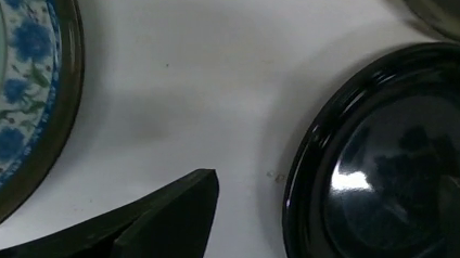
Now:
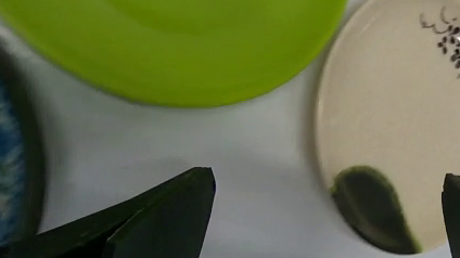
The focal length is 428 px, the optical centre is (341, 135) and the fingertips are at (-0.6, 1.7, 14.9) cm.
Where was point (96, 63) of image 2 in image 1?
out of view
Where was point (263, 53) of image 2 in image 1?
out of view
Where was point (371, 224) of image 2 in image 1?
[444, 15]
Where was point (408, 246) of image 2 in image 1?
out of view
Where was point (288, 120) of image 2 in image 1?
out of view
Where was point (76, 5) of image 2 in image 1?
out of view
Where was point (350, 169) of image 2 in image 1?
out of view
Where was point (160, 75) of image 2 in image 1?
out of view
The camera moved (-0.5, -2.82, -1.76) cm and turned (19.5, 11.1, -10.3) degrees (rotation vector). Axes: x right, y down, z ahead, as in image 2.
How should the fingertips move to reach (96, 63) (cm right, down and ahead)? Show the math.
Same point in image 1: out of view, so can't triangulate
Depth by eye ≈ 14.4 cm
Right of the camera ≈ -8.4 cm
Down from the camera ≈ -2.4 cm
From the fingertips = (right, down, depth) − fingertips = (-8.4, -2.4, 14.4) − (-0.6, 1.7, 14.9) = (-7.8, -4.1, -0.5) cm
Between the fingers? no
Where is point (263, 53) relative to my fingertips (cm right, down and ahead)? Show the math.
Same point in image 1: out of view, so can't triangulate
Depth by eye ≈ 18.7 cm
Right of the camera = (x − centre x) × depth / focal length = (263 − 341) × 18.7 / 428 = -3.4 cm
Down from the camera = (y − centre y) × depth / focal length = (53 − 135) × 18.7 / 428 = -3.6 cm
From the fingertips = (right, down, depth) − fingertips = (-3.4, -3.6, 18.7) − (-0.6, 1.7, 14.9) = (-2.8, -5.3, 3.8) cm
Between the fingers? no
